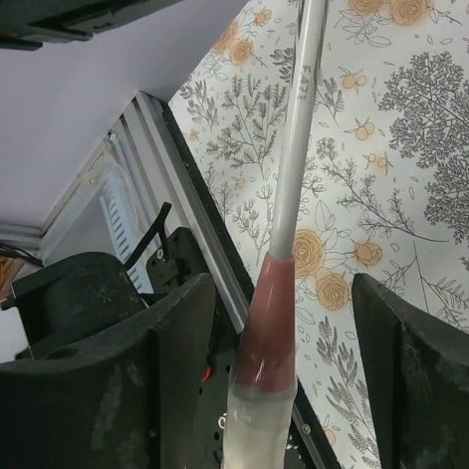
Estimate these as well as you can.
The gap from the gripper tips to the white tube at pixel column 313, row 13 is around 9.2cm.
